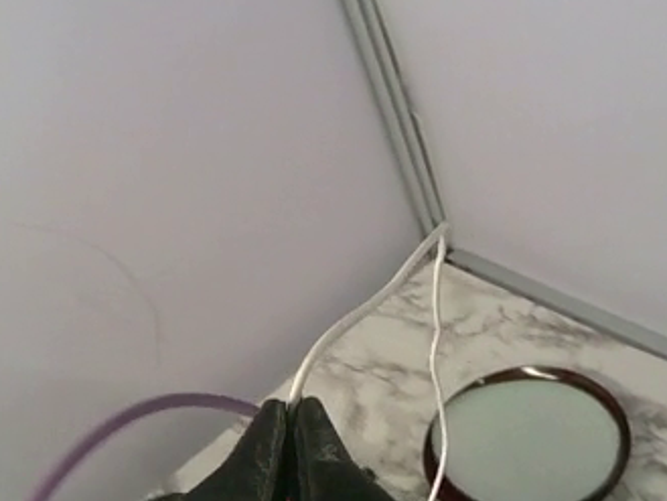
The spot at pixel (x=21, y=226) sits 798 millimeters from the camera.
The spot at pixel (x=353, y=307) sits 1104 millimeters from the camera.
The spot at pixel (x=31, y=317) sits 830 millimeters from the camera.
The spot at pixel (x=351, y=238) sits 1067 millimeters from the camera.
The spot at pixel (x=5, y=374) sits 829 millimeters from the camera.
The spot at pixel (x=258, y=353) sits 1026 millimeters from the camera.
